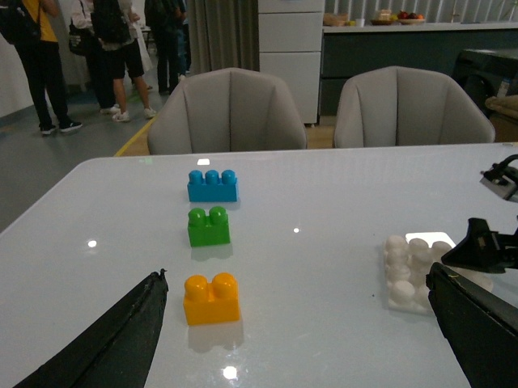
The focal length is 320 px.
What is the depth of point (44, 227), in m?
0.596
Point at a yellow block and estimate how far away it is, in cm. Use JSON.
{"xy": [210, 297], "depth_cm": 37.0}
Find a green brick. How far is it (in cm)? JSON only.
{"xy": [209, 227], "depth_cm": 50.3}
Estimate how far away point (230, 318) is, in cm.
38.6
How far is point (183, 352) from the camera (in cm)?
35.9
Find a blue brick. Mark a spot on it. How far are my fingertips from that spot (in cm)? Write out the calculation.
Where the fingertips would meet: at (287, 267), depth ~ 10.2 cm
Blue brick: at (212, 186), depth ~ 62.2 cm
Forward = object depth - fingertip depth = 62.2 - 10.2 = 52.0 cm
Right of the fingertips ~ -9.9 cm
Down from the fingertips ~ -4.6 cm
Total distance = sqrt(forward**2 + right**2 + down**2) = sqrt(52.0**2 + (-9.9)**2 + (-4.6)**2) = 53.1 cm
